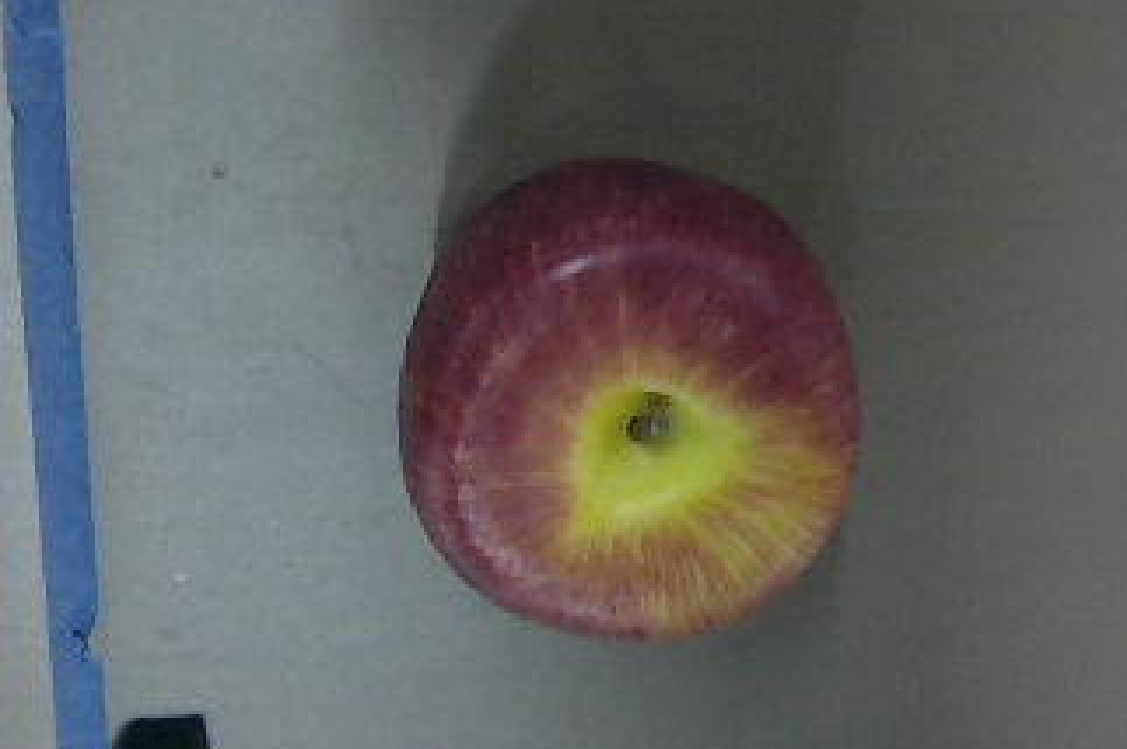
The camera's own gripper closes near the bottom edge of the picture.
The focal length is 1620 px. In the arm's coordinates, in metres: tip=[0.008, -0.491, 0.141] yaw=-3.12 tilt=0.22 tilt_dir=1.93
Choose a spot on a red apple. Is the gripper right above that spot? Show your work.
Red apple: pixel (624, 411)
Going straight down, the gripper lands at: (606, 358)
Error right in the image ≈ 0.003 m
Error up in the image ≈ -0.010 m
Image right, in the arm's axes = (cos(yaw), sin(yaw)) = (cos(-3.12), sin(-3.12)) = (-1.000, -0.022)
Image up, in the arm's axes = (-sin(yaw), cos(yaw)) = (0.022, -1.000)
Move = error right * image right + error up * image up = 0.003 * (-1.000, -0.022) + (-0.010) * (0.022, -1.000) = (-0.003, 0.010) m
Goal = tip + move = (0.008, -0.491) + (-0.003, 0.010) = (0.005, -0.481) m
Distance to move = sqrt((-0.003)^2 + 0.010^2) = 0.010 m
Lined up (within 0.02 m)? 0.010 < 0.02, so yes
